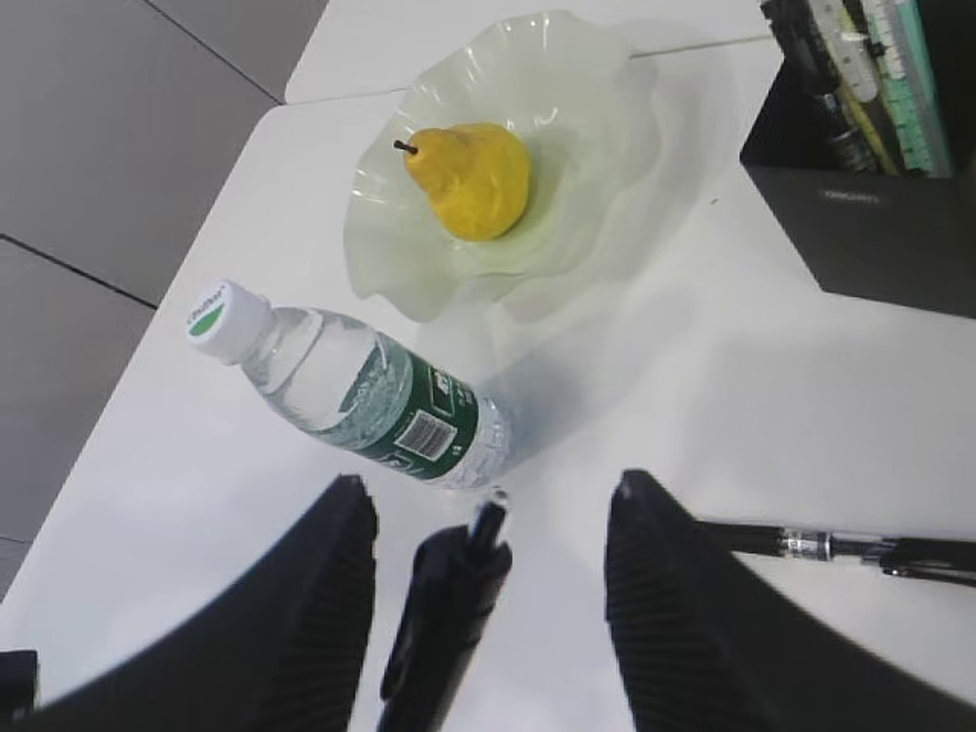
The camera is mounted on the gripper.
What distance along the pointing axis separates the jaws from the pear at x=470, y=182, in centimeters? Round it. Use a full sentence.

For the fingertips to be even with the pear at x=470, y=182, the arm must advance 35 cm.

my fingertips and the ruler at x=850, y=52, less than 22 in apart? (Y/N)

Y

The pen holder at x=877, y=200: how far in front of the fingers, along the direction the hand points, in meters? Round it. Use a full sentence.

Along the gripper's pointing direction, the pen holder at x=877, y=200 lies ahead of the fingertips by 0.14 m.

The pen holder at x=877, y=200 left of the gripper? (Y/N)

N

